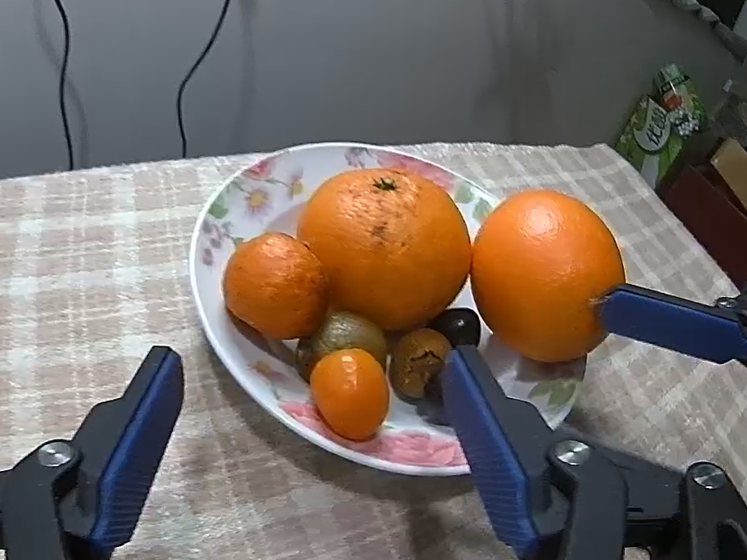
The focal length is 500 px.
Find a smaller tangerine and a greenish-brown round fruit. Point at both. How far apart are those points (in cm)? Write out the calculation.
Smaller tangerine: pixel (275, 285), depth ~ 15.8 cm
Greenish-brown round fruit: pixel (343, 335), depth ~ 16.9 cm
Gap in the image plane ~ 2.9 cm
Depth gap = 16.9 - 15.8 = 1.1 cm
Total distance = sqrt(gap in the image plane**2 + depth gap**2) = sqrt(2.9**2 + 1.1**2) = 3.1 cm
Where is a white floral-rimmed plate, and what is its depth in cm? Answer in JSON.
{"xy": [210, 221], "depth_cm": 20.1}
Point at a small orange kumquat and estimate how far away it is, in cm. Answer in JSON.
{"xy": [350, 392], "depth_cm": 14.3}
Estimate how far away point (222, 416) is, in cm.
17.3
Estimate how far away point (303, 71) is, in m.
0.472
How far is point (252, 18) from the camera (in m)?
0.413
